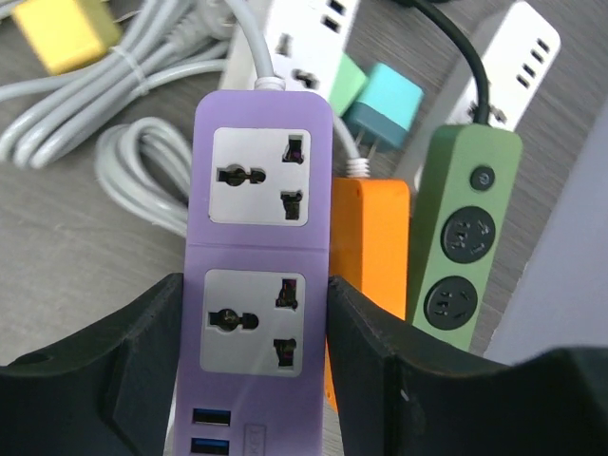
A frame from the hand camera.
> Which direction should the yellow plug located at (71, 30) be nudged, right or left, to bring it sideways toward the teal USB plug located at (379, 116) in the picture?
right
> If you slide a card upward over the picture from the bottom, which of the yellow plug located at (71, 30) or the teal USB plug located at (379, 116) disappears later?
the yellow plug
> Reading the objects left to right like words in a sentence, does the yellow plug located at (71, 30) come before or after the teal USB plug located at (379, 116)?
before
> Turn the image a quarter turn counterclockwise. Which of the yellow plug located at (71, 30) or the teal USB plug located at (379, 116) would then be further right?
the teal USB plug
